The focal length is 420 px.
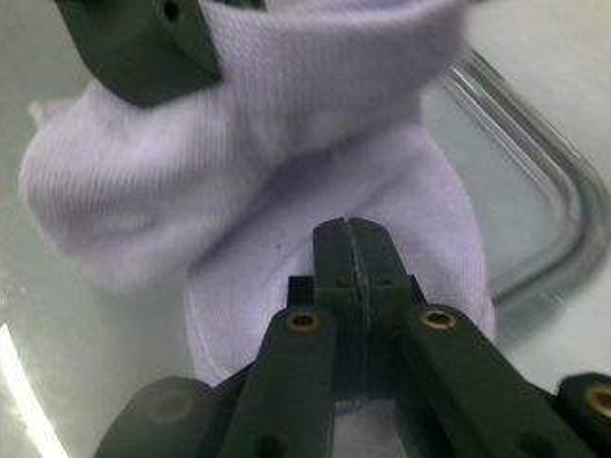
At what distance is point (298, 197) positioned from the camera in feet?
0.327

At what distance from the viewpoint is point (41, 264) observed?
0.438ft

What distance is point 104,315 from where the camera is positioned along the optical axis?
124 millimetres

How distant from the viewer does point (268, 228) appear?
3.88 inches

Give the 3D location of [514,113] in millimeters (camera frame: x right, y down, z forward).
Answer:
(70, -39, 137)

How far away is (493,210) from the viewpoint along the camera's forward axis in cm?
12.4

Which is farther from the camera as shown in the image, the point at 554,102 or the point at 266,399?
the point at 554,102

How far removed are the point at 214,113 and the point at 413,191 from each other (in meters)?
0.052

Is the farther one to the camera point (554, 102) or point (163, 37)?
point (554, 102)

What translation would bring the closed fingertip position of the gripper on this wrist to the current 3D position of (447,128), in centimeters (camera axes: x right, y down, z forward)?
(3.7, -4.0, 2.6)

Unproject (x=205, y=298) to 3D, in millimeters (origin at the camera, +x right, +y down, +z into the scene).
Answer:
(-24, 16, 98)

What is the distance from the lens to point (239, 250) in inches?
3.87

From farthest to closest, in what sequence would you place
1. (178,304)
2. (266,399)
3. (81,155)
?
1. (178,304)
2. (81,155)
3. (266,399)

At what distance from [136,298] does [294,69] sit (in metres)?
0.089

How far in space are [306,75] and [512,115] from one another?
97mm

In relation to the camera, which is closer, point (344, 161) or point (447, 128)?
point (344, 161)

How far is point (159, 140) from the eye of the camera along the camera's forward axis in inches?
2.84

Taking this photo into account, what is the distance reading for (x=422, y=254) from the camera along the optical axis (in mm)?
96

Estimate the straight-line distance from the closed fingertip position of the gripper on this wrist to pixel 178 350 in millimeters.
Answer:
54

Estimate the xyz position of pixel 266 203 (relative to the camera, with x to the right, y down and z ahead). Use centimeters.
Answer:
(-0.9, -0.6, 9.9)

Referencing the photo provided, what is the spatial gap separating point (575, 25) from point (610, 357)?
0.121 metres

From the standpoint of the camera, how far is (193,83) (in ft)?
0.220

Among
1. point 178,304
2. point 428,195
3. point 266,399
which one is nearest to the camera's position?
point 266,399

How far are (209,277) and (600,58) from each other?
15.3cm

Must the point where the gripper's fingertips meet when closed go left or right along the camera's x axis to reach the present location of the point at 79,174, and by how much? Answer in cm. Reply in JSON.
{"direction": "left", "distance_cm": 5.2}

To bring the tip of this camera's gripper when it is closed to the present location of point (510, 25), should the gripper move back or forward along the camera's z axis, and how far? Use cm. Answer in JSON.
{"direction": "forward", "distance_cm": 4.3}

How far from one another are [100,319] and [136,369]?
2.0 centimetres
